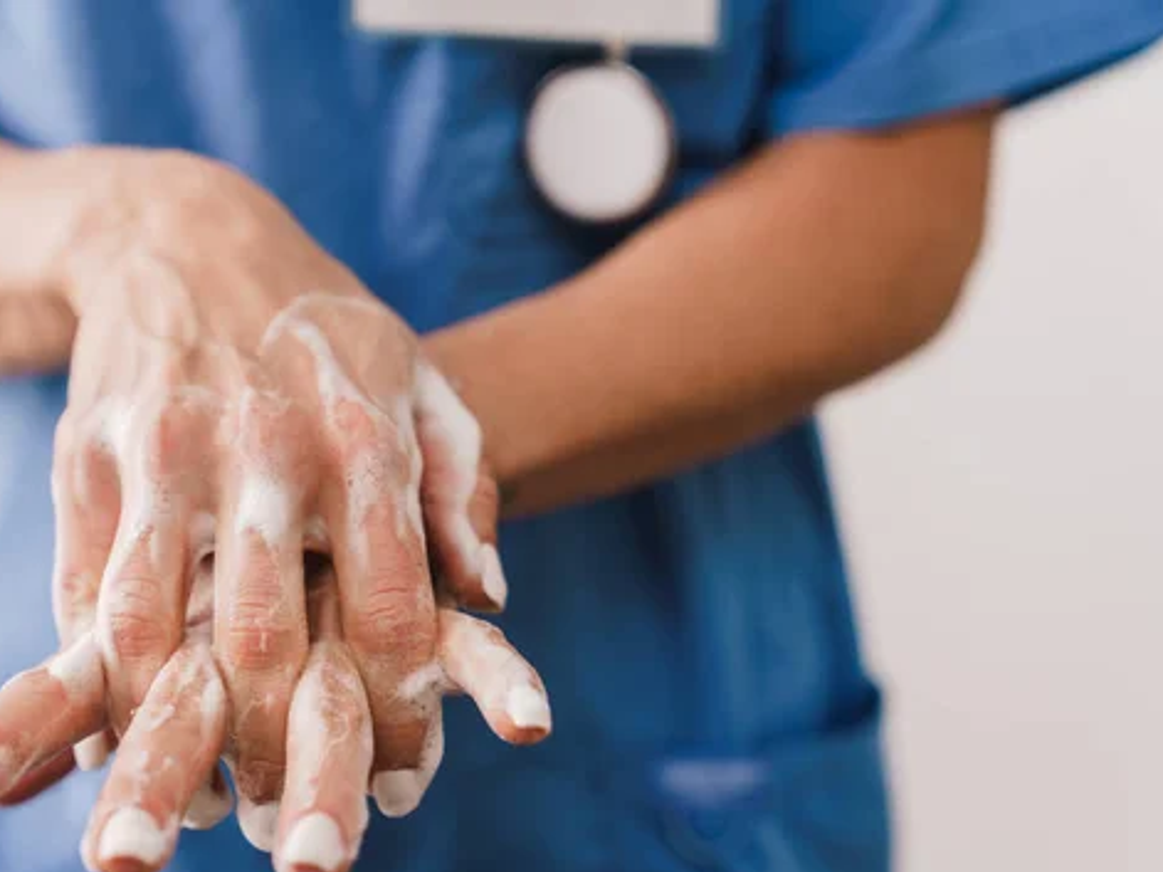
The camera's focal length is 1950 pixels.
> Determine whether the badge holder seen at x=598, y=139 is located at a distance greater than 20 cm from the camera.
Yes
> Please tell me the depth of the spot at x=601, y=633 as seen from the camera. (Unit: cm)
45.6 cm
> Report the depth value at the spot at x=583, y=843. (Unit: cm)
45.5 cm
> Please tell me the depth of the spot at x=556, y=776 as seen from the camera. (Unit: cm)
45.3 cm
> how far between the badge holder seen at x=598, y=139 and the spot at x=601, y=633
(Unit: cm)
11.3 cm
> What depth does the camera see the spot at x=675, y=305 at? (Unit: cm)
41.9 cm
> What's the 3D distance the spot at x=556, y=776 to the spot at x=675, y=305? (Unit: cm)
11.4 cm
